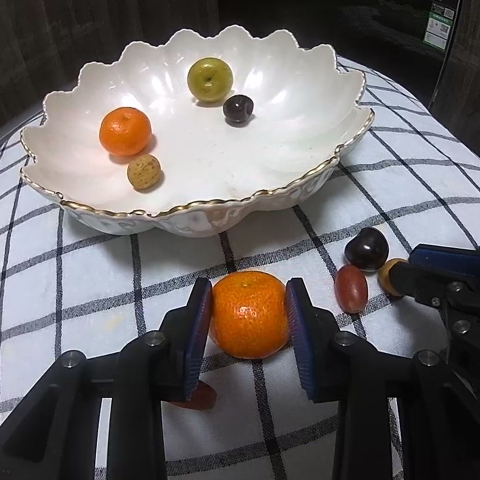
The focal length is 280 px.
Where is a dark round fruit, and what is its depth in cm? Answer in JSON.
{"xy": [238, 110], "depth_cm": 24.1}
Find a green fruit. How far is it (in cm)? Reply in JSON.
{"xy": [209, 80], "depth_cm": 25.5}
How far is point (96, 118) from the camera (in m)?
0.245
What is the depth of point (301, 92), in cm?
26.0
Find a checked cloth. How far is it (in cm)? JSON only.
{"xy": [77, 269], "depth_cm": 17.0}
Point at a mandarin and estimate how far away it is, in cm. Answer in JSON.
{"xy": [250, 315], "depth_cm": 11.7}
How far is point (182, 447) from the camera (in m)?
0.104
